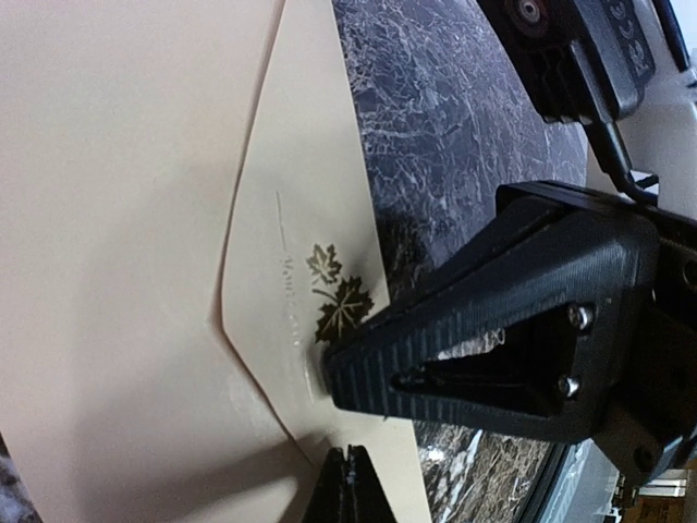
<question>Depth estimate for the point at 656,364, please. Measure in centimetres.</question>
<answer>6.8 centimetres</answer>
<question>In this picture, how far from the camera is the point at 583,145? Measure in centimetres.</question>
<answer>45.3 centimetres</answer>
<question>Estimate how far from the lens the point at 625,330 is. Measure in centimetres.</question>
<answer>7.2 centimetres</answer>
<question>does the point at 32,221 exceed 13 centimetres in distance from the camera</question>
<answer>nope</answer>
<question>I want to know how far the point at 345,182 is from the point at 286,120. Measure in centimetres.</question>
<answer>2.6 centimetres</answer>
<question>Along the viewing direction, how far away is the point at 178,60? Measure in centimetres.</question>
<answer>7.7 centimetres</answer>
